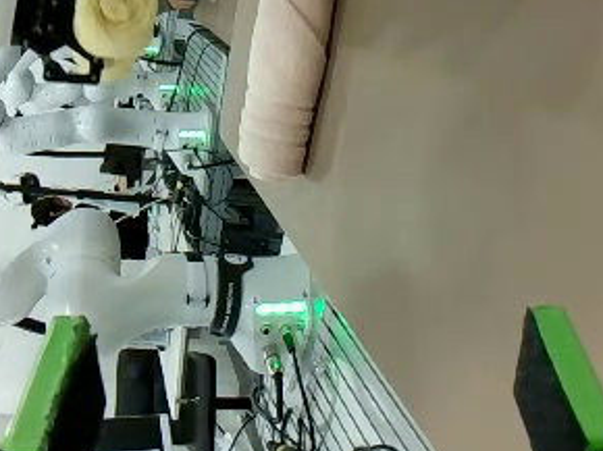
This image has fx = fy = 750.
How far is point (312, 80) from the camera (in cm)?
75.0
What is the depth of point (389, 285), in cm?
55.7
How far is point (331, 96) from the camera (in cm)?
73.5
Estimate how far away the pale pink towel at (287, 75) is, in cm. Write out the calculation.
True span ~ 7.3 cm
Endpoints: (249, 70), (321, 81)
Apparent span = sqrt((321 - 249)**2 + (81 - 70)**2) = 73 px
Distance from the camera = focal length * true span / apparent span = 750 * 7.3 / 73 = 75.0 cm
